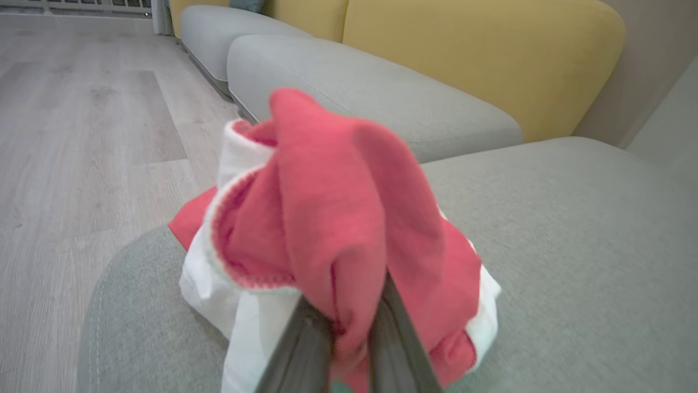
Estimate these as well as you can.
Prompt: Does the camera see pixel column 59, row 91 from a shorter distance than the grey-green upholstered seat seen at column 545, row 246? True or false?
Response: False.

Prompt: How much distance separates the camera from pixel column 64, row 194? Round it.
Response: 75 centimeters.

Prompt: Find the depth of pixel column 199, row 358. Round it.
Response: 15 centimeters.

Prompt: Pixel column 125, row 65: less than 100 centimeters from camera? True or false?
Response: False.

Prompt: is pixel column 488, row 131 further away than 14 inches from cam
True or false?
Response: True.

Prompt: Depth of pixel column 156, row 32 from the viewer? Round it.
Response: 275 centimeters.

